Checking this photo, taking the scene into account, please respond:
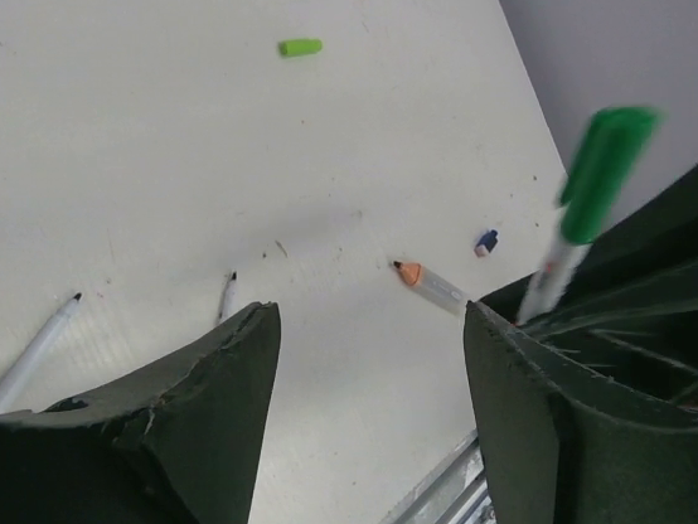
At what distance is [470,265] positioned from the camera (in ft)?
1.712

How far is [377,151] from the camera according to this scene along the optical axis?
474 millimetres

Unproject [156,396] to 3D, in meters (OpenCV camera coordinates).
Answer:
(-0.030, 0.021, 0.080)

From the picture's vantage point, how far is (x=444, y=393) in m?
0.461

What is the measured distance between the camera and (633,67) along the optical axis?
0.624 metres

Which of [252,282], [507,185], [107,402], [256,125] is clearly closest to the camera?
[107,402]

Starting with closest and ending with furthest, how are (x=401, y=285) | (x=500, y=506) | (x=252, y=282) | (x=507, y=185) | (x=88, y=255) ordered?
(x=500, y=506), (x=88, y=255), (x=252, y=282), (x=401, y=285), (x=507, y=185)

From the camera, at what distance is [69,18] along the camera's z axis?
1.084ft

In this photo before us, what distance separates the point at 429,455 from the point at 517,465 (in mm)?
370

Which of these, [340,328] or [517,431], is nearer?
[517,431]

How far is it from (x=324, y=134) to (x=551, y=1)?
456 mm

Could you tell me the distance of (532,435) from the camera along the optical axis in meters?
0.083

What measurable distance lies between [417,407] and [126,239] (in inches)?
10.83

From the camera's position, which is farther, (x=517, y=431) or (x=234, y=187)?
(x=234, y=187)

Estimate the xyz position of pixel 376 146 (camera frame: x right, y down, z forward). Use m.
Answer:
(0.026, -0.111, 0.475)

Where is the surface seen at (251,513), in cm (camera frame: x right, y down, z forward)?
(-6.5, 16.9, 33.5)

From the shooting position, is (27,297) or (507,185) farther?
(507,185)

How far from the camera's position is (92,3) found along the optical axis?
0.341m

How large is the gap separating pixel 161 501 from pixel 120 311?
270 mm

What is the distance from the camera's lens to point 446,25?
23.16 inches

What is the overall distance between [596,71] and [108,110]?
0.617 metres

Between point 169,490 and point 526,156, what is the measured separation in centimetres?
64.0

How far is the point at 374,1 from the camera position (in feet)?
1.697
